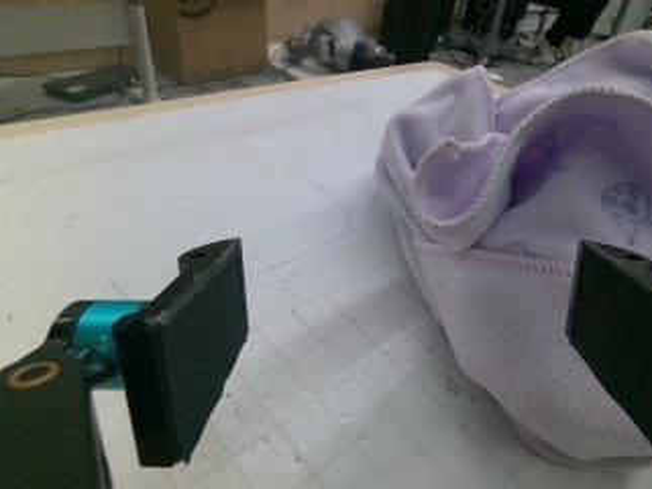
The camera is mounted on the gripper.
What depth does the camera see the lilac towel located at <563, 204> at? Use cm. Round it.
15cm
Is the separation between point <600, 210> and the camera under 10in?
yes
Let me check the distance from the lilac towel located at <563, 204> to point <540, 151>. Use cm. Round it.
2cm
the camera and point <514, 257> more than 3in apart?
yes
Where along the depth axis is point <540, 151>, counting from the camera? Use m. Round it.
0.16m
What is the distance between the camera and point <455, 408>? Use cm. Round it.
18cm
